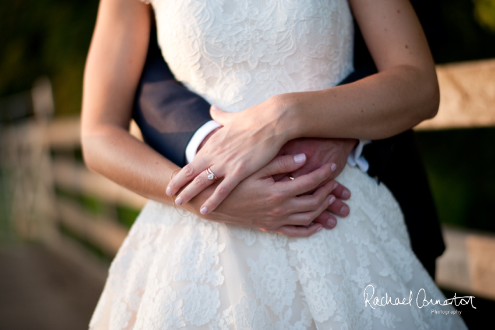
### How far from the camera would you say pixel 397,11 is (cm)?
69.6 centimetres

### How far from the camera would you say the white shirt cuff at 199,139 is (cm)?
67.8 centimetres

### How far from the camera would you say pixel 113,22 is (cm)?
75.3 centimetres

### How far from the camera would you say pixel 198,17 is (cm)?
67.9 centimetres

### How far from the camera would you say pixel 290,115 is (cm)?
63.3 centimetres

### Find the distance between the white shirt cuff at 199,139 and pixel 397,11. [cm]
32.5 centimetres

